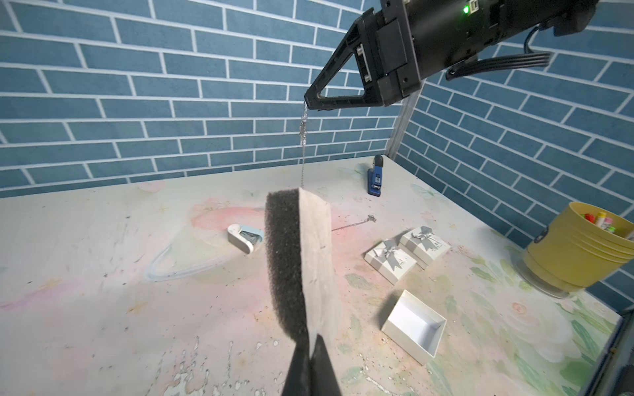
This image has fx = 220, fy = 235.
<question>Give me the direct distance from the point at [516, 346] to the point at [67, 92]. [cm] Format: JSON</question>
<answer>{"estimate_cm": 86}</answer>
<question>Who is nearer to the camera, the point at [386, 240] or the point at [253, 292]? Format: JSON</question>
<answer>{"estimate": "point at [253, 292]"}</answer>
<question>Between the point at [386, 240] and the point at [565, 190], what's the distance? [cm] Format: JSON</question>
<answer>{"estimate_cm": 46}</answer>
